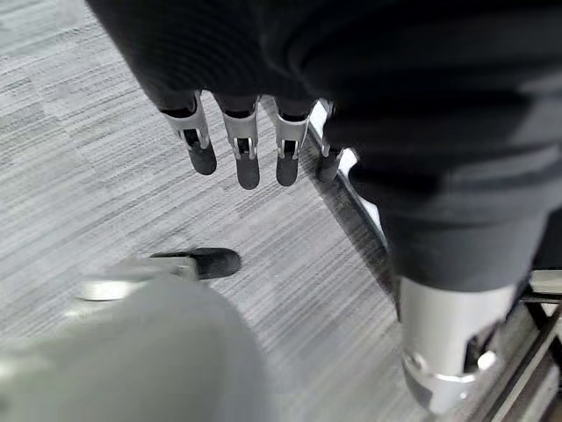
Is pixel (116, 307) at a shallower depth than pixel (168, 376)? -> No
is the camera less than 30 centimetres away from pixel (120, 255) -> No
Is pixel (187, 123) or pixel (203, 271) the nearer one? -> pixel (187, 123)
Can you tell how far pixel (116, 251) is from the camera in centimetres? Digits only. -> 49.0
How far does the camera sit from pixel (241, 83) in centimetres? Digits only. -> 7.5
What's the distance between pixel (116, 307) and pixel (120, 255) in centimetres? Digits only. -> 36.5
